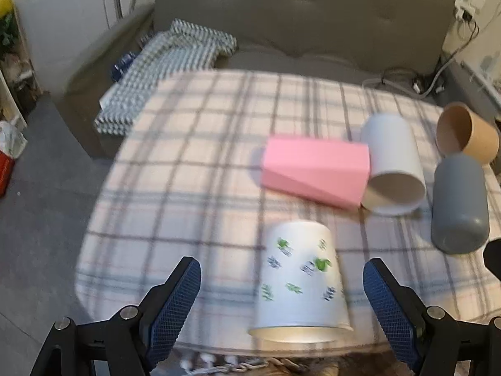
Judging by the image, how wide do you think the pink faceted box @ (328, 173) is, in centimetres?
5.6

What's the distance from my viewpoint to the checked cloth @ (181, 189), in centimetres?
24.9

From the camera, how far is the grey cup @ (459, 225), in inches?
8.2

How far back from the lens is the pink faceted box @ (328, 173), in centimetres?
22.1

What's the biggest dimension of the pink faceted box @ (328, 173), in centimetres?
9.5

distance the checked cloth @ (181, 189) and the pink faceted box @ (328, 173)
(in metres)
0.148

